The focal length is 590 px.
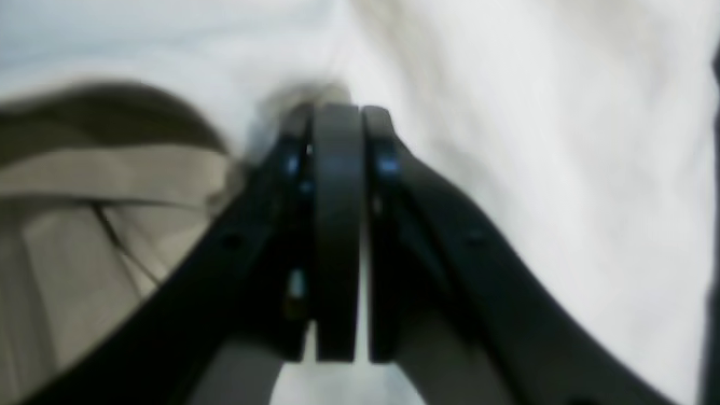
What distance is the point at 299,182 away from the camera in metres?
0.097

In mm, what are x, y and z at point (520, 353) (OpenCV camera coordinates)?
(17, 16, 63)

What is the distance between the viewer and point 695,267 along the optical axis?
0.162 metres

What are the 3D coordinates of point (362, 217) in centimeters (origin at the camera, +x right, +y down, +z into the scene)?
(0.0, 0.2, 9.6)

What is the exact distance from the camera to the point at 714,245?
176 mm

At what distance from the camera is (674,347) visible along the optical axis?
0.165m

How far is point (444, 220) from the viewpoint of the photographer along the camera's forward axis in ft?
0.282

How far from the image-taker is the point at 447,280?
7.8 cm

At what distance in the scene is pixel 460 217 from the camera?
0.087 m

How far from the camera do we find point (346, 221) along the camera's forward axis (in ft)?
0.307

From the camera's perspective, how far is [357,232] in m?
0.094

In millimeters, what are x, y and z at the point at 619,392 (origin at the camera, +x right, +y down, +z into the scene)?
(26, 19, 59)
